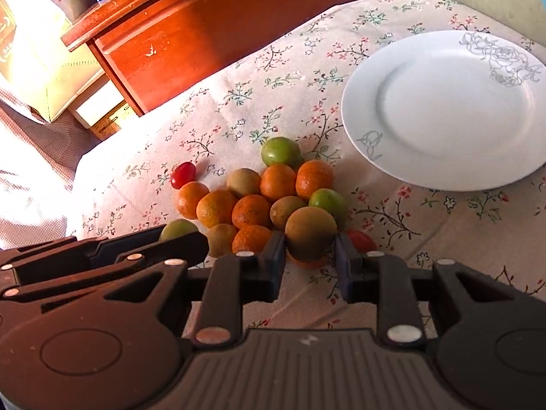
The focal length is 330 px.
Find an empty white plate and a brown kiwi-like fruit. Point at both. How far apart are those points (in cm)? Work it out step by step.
Empty white plate: pixel (452, 108), depth ≈ 25.9 cm
Brown kiwi-like fruit: pixel (311, 232), depth ≈ 13.9 cm
Difference across the image ≈ 14.6 cm
Depth difference = 25.9 - 13.9 = 12.0 cm
Distance = √(difference across the image² + depth difference²) = √(14.6² + 12.0²) = 18.9 cm
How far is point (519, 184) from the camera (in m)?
0.20
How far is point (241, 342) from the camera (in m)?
0.06
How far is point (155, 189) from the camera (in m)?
0.31
